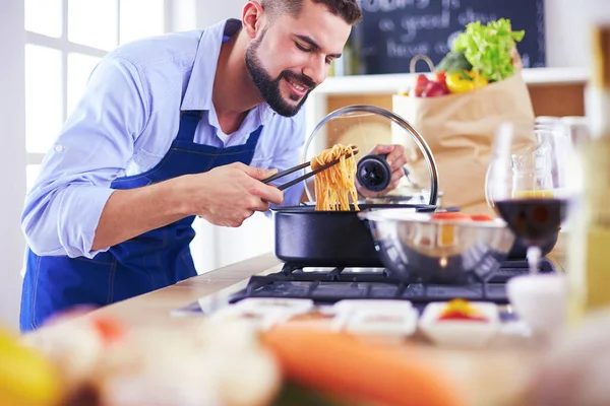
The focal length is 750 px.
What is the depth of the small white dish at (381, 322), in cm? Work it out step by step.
Edge pixels: (346, 325), (416, 321)
Real size: about 7.0 cm
Apparent size = sqrt((416 - 346)^2 + (325 - 321)^2) = 70 px
Distance from the camera = focal length * real size / apparent size = 750 * 7.0 / 70 = 75.0 cm
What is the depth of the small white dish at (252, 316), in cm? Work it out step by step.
Edge pixels: (210, 315), (290, 318)
Real size: about 8.9 cm
Apparent size = sqrt((290 - 210)^2 + (318 - 315)^2) = 80 px
Distance from the camera = focal length * real size / apparent size = 750 * 8.9 / 80 = 83.4 cm
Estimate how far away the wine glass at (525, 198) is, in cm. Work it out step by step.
Edge pixels: (501, 123), (536, 271)
Real size: about 18.0 cm
Apparent size = sqrt((536 - 501)^2 + (271 - 123)^2) = 152 px
Distance from the camera = focal length * real size / apparent size = 750 * 18.0 / 152 = 88.8 cm
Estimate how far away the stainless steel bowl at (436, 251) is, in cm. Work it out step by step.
Edge pixels: (360, 218), (512, 232)
Real size: about 21.2 cm
Apparent size = sqrt((512 - 360)^2 + (232 - 218)^2) = 153 px
Distance from the camera = focal length * real size / apparent size = 750 * 21.2 / 153 = 103.9 cm
